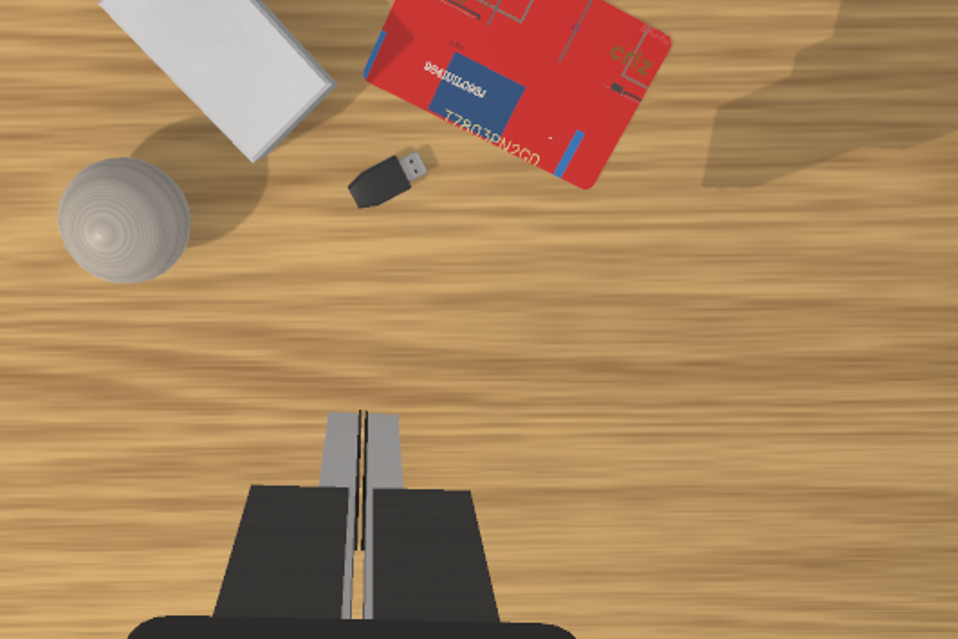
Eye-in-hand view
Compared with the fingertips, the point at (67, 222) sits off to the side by 3.5 inches left.
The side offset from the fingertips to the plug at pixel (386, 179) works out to 0.3 inches right.
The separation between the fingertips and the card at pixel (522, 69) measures 5.7 inches.
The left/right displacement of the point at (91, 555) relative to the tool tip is 4.4 inches left.
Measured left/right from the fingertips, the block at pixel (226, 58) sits 1.5 inches left.
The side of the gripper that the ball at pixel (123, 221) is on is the left.
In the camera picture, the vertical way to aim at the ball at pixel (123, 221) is up.
